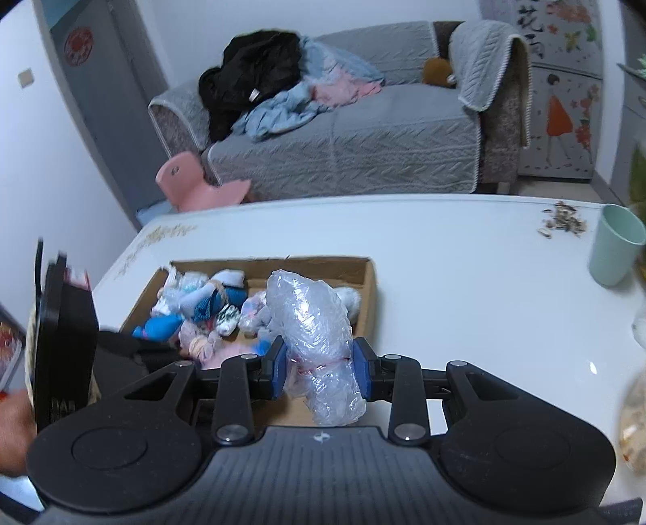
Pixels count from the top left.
Q: What's the difference between how far the grey sofa at (x=363, y=150) is and how far point (x=374, y=297) is from the camera? A rough figure will do. Tell me briefly.
A: Estimated 654 mm.
Q: Checking: how far is the white table at (x=464, y=291) from my camera right now? A rough figure will do. Tell me briefly.
A: The depth is 294 mm.
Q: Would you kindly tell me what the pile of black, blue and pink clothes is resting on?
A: The pile of clothes is resting on the grey sofa.
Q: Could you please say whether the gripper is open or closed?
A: The gripper is partly open, with its blue-tipped fingers apart on either side of a bubble-wrapped item.
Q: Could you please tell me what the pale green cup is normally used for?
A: It is normally used for holding drinks.
